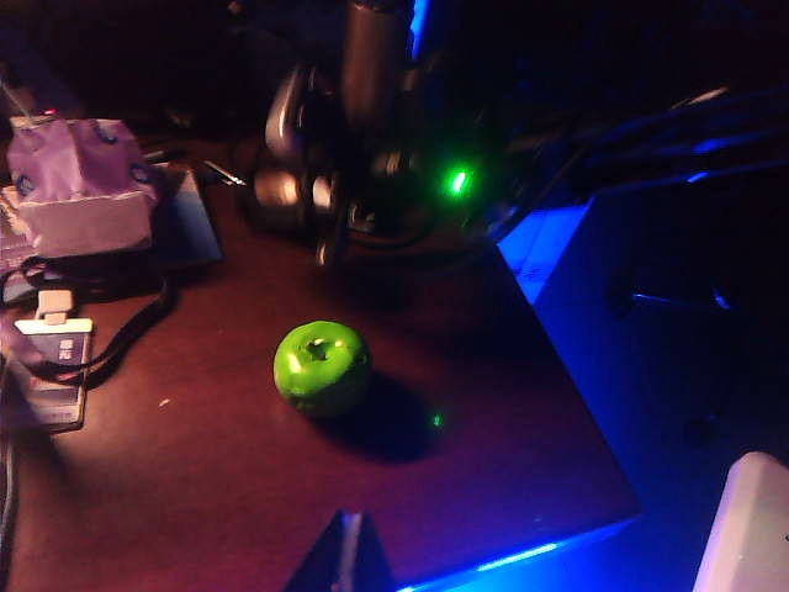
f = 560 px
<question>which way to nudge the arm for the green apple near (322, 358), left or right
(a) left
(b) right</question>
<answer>(a)</answer>
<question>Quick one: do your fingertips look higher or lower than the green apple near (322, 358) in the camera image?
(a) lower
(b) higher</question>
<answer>(a)</answer>
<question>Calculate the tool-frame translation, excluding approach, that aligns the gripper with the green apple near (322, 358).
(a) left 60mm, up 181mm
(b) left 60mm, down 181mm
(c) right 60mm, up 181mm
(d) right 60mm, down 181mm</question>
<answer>(b)</answer>
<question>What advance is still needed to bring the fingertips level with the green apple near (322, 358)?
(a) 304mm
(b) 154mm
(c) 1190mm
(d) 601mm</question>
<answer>(a)</answer>
